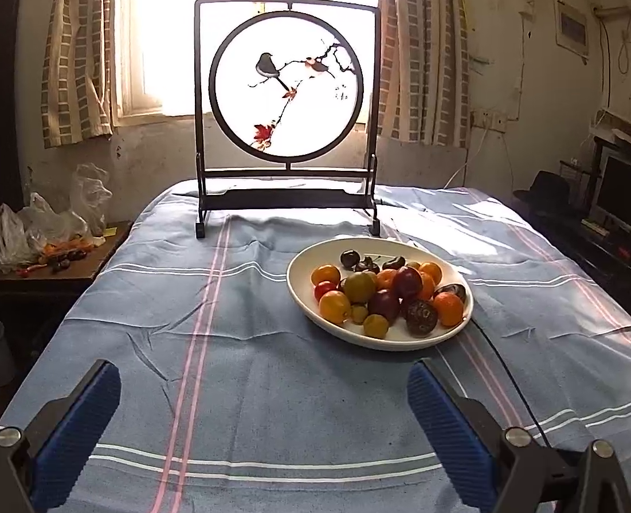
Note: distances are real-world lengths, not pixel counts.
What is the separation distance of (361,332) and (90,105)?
46.64 inches

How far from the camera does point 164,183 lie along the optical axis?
1342 millimetres

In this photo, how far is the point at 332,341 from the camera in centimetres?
40.0

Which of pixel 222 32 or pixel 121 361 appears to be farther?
pixel 222 32

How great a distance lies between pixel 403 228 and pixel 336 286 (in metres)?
0.334

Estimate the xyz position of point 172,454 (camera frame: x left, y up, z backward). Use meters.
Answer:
(0.114, -0.168, -0.244)

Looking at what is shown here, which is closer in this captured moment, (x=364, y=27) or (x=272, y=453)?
(x=272, y=453)

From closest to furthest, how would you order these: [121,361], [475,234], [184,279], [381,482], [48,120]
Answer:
1. [381,482]
2. [121,361]
3. [184,279]
4. [475,234]
5. [48,120]

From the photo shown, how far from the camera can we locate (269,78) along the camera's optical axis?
591mm

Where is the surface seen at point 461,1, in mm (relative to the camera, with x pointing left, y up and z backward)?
(-604, 969, -1011)

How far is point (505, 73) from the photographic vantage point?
1.276 m

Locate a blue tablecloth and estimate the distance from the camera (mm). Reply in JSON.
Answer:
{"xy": [255, 404], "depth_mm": 308}

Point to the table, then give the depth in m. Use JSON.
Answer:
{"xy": [267, 462], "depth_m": 0.254}

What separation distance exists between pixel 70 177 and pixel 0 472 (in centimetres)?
158.3

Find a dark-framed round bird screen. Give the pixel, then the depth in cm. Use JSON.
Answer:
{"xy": [287, 86], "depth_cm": 61.0}

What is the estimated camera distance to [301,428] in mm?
290

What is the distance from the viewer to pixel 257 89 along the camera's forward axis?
59.4cm

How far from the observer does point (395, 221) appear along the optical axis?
2.477 feet

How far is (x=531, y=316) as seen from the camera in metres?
0.467

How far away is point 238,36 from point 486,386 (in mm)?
656

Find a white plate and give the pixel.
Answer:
(381, 339)
